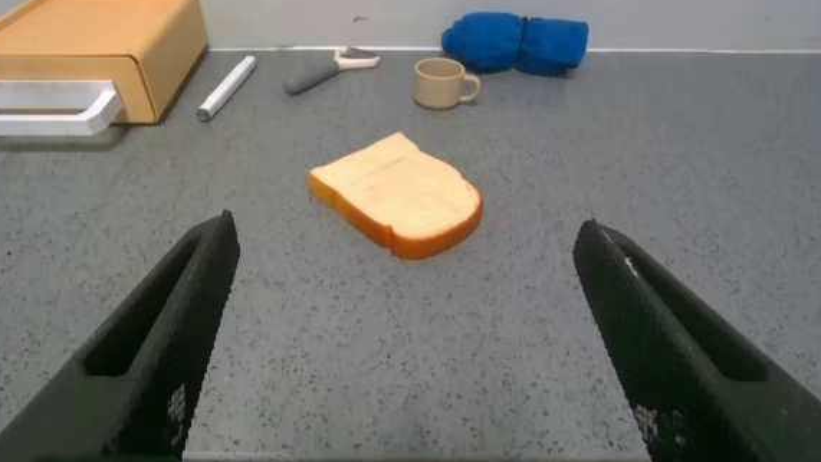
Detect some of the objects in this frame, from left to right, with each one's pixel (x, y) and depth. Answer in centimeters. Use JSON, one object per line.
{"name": "white marker", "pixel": [235, 79], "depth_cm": 55.1}
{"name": "bread slice", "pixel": [407, 200], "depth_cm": 37.6}
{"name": "beige cup", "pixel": [439, 82], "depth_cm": 49.8}
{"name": "blue rolled cloth", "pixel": [482, 42], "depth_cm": 56.5}

